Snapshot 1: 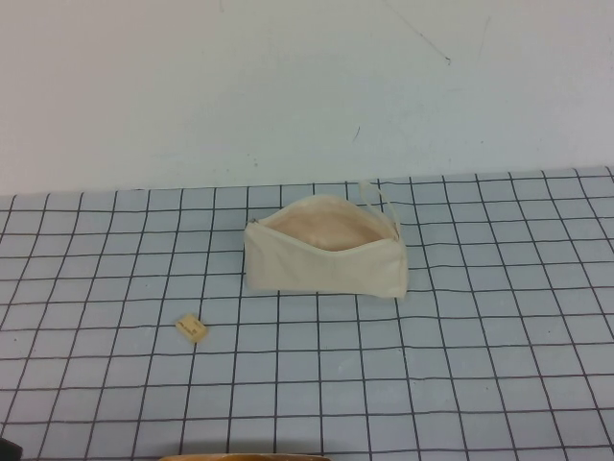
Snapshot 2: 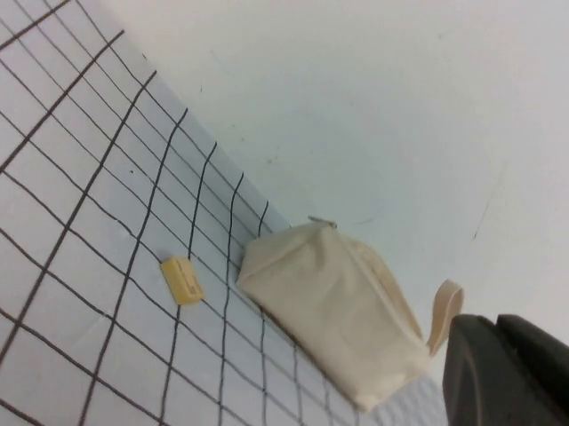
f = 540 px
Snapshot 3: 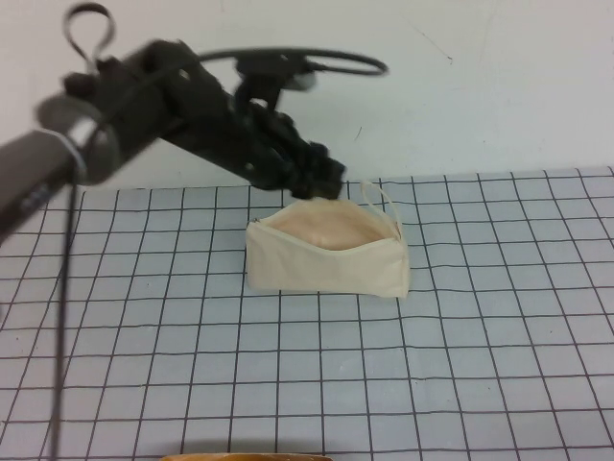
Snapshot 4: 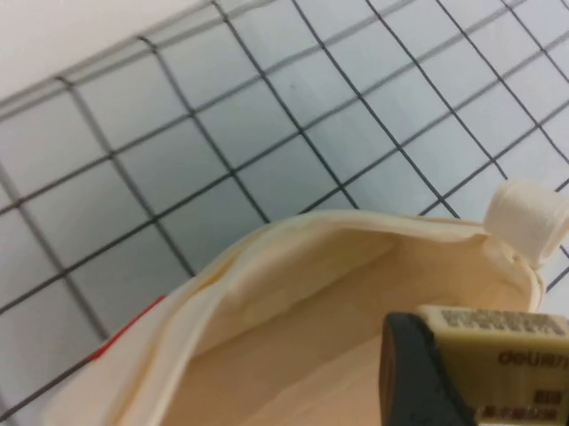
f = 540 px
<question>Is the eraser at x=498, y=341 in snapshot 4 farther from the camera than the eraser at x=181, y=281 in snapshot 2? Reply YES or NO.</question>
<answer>NO.</answer>
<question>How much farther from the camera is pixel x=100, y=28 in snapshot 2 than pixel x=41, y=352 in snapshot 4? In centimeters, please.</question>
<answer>26.1</answer>
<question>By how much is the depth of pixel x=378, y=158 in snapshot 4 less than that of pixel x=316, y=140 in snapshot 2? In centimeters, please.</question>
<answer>28.1</answer>
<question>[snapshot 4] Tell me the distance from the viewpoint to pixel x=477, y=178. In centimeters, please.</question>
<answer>36.4</answer>
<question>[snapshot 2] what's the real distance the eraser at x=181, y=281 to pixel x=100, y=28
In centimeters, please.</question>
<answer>27.8</answer>
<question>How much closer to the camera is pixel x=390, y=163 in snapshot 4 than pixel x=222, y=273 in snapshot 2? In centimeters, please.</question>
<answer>13.0</answer>
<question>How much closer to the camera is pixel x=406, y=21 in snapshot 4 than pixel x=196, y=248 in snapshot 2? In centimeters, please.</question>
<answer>6.8</answer>
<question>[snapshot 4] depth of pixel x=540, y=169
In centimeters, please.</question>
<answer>37.9</answer>
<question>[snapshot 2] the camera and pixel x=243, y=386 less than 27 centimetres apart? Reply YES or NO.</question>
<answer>NO.</answer>
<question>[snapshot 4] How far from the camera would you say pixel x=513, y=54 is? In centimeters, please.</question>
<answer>40.9</answer>
